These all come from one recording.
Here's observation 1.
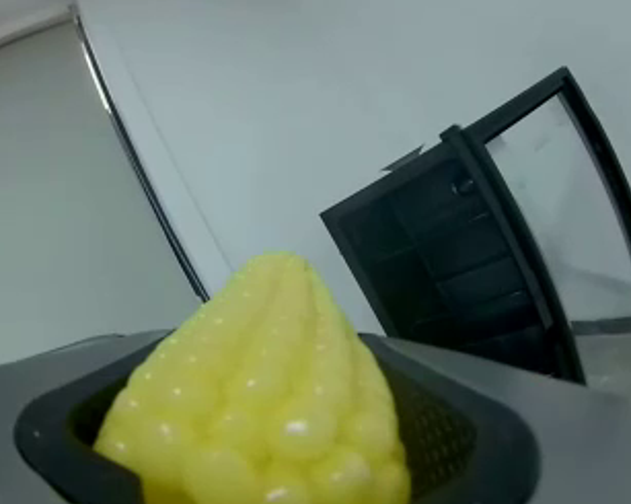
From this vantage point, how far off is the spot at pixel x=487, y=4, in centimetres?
About 76.3 cm.
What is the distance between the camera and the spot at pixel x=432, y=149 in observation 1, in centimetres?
About 57.7 cm.
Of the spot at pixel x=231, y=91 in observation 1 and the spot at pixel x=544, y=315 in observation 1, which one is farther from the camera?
The spot at pixel x=231, y=91 in observation 1.
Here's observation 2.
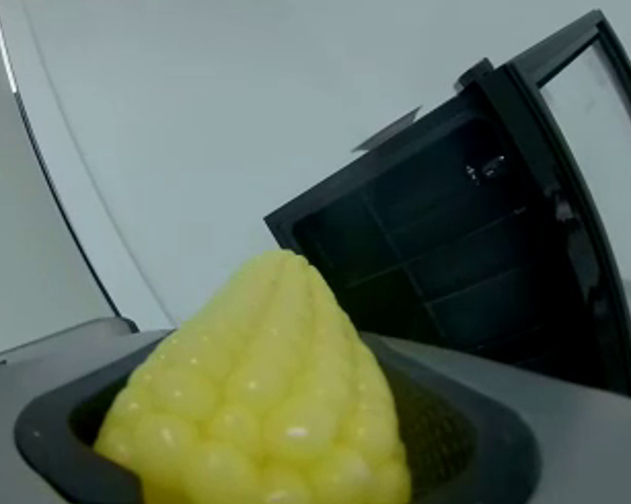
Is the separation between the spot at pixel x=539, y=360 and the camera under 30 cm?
Nope.
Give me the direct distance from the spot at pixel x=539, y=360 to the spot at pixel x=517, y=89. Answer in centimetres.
About 68.1 cm.
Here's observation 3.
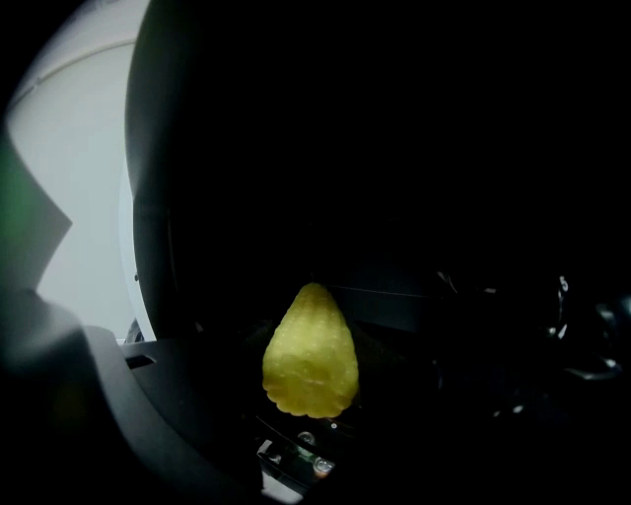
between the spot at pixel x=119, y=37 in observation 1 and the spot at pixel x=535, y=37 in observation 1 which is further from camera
The spot at pixel x=119, y=37 in observation 1.
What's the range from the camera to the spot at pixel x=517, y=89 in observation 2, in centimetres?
About 24.8 cm.
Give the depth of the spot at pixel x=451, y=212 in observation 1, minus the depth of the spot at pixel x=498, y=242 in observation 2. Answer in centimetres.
23.0 cm.
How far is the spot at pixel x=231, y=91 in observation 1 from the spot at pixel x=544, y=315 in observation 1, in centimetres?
About 123.6 cm.
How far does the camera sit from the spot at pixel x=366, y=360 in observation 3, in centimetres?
About 7.0 cm.
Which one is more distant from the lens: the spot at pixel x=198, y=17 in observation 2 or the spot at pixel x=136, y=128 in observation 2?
The spot at pixel x=198, y=17 in observation 2.
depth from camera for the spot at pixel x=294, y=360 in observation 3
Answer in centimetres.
About 6.1 cm.
